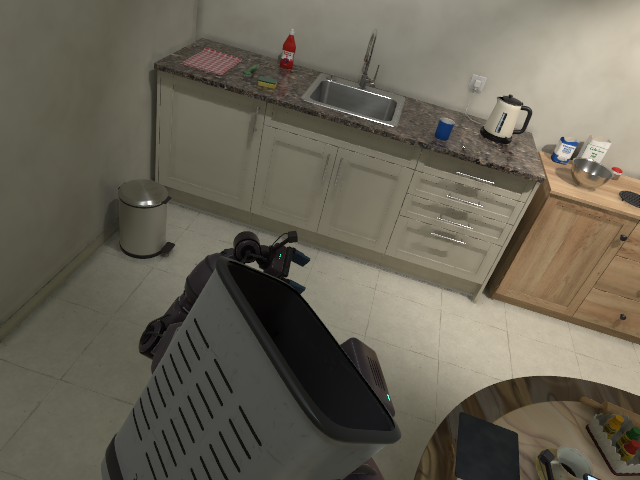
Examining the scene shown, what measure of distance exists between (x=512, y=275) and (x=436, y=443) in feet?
6.190

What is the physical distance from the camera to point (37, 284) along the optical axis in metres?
2.357

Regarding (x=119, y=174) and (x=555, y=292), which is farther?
(x=555, y=292)

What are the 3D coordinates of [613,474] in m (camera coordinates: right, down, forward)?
(0.805, 0.644, 1.402)

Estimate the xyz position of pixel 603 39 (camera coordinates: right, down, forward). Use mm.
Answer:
(1507, -1066, 2715)

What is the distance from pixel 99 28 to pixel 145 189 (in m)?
0.793

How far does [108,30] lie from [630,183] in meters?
2.909

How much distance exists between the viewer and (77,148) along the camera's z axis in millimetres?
2338

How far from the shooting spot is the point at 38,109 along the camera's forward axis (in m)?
2.004

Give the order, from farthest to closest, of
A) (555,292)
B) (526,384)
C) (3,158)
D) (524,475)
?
1. (555,292)
2. (3,158)
3. (526,384)
4. (524,475)

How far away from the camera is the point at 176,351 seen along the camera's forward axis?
77.9cm

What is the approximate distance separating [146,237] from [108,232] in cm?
28.4

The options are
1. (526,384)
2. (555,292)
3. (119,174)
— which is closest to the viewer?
(526,384)

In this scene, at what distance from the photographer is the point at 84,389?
2114mm

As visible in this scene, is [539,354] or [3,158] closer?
[3,158]

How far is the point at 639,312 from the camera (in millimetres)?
2967

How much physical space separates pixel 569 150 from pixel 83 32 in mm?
2576

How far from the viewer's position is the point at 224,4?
3.061m

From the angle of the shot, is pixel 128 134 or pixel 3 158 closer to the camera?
pixel 3 158

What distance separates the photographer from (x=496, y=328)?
2.966 meters

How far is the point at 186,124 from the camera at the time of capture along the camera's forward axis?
9.504 feet

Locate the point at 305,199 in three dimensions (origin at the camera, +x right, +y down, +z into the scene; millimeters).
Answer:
(-85, -237, 2988)

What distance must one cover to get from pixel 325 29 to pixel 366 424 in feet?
8.876
